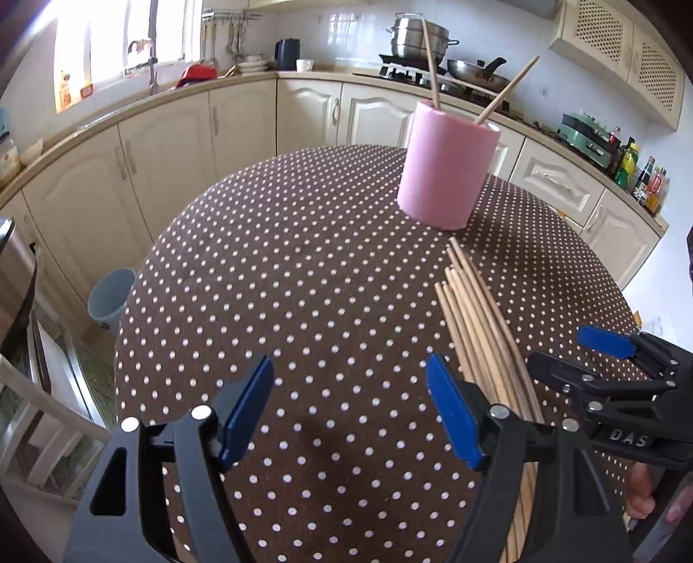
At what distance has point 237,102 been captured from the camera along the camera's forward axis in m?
0.938

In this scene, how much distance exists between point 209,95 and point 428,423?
1.284 m

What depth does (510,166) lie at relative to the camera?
0.845 metres

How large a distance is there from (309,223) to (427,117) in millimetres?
142

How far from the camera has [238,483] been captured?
9.2 centimetres

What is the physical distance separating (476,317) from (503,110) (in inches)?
50.69

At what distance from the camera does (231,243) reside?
0.196 metres

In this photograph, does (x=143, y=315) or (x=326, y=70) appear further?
(x=326, y=70)

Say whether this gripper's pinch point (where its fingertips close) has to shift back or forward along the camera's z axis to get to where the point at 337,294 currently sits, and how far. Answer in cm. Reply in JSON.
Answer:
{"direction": "forward", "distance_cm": 4.4}

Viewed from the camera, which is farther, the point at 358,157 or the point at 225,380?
the point at 358,157

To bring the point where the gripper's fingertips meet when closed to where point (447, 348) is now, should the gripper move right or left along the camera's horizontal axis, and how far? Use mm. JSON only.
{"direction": "right", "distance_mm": 61}

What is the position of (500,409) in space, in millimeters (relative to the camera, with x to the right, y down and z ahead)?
(50, 39, 71)

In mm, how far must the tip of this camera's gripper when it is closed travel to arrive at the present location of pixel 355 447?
45

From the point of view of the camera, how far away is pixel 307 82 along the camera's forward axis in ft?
3.293

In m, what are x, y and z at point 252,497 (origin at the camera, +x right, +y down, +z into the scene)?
(-0.044, 0.095, 0.088)

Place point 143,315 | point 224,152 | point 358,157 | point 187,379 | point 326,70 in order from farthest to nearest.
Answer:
1. point 326,70
2. point 224,152
3. point 358,157
4. point 143,315
5. point 187,379

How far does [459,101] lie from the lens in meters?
0.781

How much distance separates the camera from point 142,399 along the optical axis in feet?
0.353

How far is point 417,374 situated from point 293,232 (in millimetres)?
145

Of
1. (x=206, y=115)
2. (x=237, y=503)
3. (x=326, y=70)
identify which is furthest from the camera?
(x=326, y=70)

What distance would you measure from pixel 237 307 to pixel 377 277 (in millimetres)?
97

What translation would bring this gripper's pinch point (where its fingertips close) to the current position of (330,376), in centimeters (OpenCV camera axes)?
(-1.0, 1.1, 0.6)

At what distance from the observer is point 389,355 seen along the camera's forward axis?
0.486 ft

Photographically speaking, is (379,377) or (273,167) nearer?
(379,377)

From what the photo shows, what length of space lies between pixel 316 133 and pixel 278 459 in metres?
1.411

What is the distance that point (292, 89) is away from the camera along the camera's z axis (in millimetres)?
1060

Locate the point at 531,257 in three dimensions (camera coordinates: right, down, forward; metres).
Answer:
(0.195, -0.035, 0.236)
